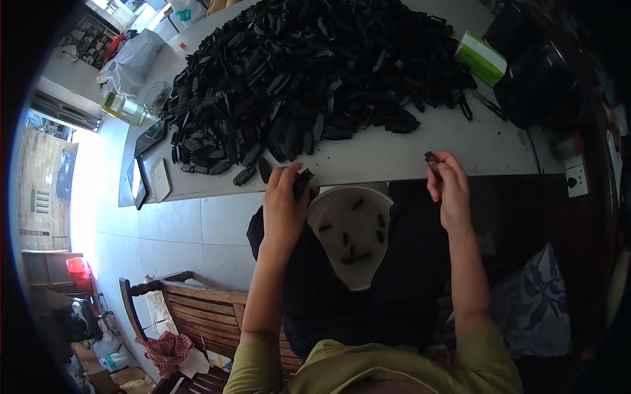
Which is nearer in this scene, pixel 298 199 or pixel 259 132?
pixel 298 199

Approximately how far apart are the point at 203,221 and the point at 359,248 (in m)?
0.84

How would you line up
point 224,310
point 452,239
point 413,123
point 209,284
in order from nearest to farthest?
point 452,239
point 413,123
point 224,310
point 209,284

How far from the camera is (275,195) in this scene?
0.27m

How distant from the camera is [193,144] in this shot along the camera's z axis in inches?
14.38

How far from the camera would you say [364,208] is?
82.3cm

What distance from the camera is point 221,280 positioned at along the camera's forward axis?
91.6 centimetres

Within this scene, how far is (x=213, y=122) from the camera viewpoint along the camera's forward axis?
0.36 meters

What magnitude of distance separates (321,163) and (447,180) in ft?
0.68

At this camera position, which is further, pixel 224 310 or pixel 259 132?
pixel 224 310

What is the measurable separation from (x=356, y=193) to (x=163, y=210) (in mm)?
1257

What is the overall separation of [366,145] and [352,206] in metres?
0.50

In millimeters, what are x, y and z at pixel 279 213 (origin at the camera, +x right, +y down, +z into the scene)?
(-66, 20, 269)

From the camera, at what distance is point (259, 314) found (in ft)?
0.89

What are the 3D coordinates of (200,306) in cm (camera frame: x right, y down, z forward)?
(-50.2, 42.6, 60.3)

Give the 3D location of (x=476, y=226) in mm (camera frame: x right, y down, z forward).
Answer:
(639, 119, 692)

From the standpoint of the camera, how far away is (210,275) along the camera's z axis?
0.93 meters

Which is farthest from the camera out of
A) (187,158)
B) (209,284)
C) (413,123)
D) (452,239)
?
(209,284)

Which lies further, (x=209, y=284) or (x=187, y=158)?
(x=209, y=284)

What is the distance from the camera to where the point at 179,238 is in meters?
1.00

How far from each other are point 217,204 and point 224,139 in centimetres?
70.0

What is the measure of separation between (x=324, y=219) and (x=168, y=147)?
2.160 ft

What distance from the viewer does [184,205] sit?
1.03 meters
